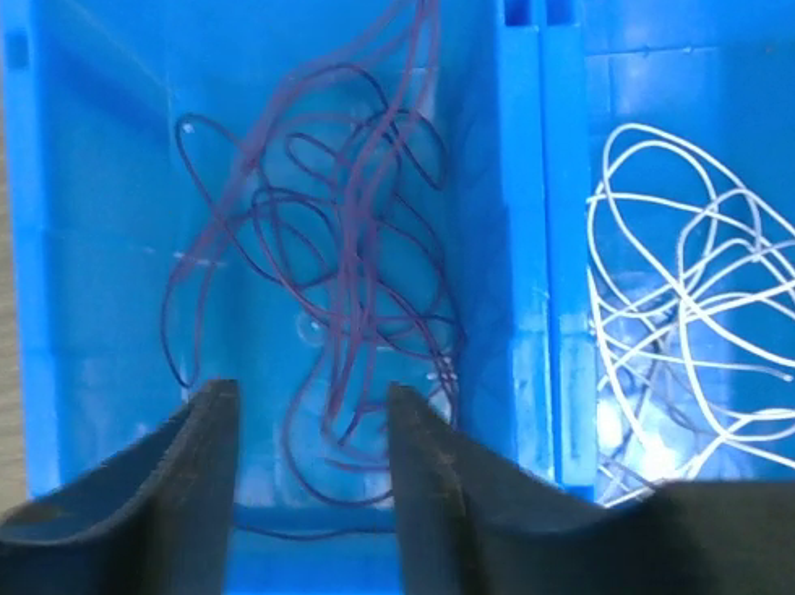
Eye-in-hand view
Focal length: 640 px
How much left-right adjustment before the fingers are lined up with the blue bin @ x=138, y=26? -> That's 0.060 m to the left.
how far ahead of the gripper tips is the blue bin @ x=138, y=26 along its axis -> Roughly 0.134 m.
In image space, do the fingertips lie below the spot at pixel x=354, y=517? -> No.
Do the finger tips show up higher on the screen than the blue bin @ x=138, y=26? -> No.
